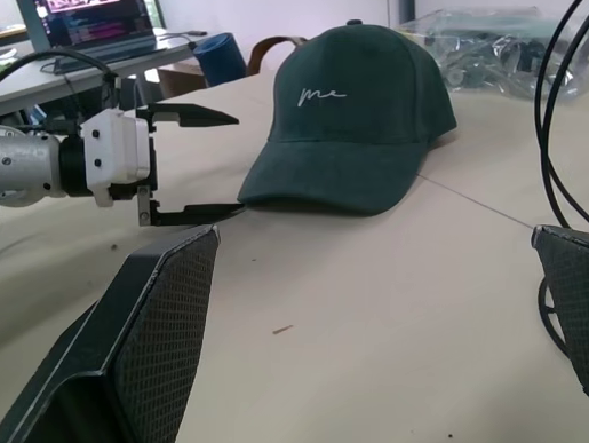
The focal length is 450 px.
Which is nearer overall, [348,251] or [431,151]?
[348,251]

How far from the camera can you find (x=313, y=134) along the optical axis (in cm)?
43.9

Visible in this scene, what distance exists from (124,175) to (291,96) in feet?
0.665

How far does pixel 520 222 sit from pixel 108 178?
303 millimetres

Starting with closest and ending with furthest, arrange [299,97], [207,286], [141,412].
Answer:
1. [141,412]
2. [207,286]
3. [299,97]

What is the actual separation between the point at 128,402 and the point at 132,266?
0.022 meters

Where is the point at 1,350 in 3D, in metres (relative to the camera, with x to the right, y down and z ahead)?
(-0.190, 0.084, 0.302)

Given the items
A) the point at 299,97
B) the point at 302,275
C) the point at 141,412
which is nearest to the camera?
the point at 141,412

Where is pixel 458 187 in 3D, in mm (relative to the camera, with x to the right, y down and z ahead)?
(146, -31, 401)

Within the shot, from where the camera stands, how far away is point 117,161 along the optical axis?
0.317 m

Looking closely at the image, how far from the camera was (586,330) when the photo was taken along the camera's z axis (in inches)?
3.23

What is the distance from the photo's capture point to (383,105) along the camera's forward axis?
16.86 inches

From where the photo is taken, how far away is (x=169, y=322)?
75mm

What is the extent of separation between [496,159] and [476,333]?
23.8 centimetres

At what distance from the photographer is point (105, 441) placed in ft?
0.203

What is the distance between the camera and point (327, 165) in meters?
0.409

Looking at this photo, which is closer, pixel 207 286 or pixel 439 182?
pixel 207 286

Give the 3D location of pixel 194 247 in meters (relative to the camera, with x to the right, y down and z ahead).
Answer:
(-0.019, 0.005, 0.087)

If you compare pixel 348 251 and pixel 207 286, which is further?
pixel 348 251

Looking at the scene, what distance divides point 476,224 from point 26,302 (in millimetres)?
342

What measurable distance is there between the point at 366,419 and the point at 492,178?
27.4 cm

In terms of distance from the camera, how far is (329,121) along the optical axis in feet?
1.422

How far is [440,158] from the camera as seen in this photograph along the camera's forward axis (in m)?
0.457
